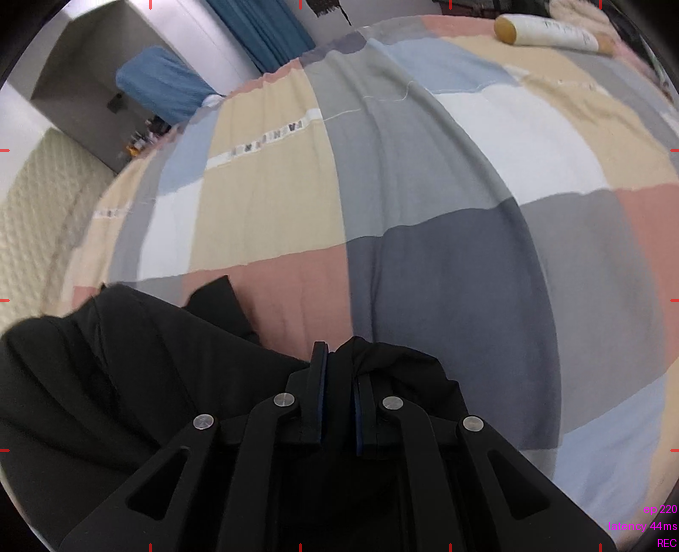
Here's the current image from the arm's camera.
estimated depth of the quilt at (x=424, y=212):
19.3cm
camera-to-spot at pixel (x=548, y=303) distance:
13.3cm
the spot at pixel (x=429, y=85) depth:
24.0cm
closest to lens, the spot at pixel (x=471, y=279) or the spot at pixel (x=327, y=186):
the spot at pixel (x=471, y=279)
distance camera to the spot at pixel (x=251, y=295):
24.9cm
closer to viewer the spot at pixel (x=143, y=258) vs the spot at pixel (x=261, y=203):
the spot at pixel (x=261, y=203)
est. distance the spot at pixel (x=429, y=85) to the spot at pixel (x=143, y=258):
52.0cm
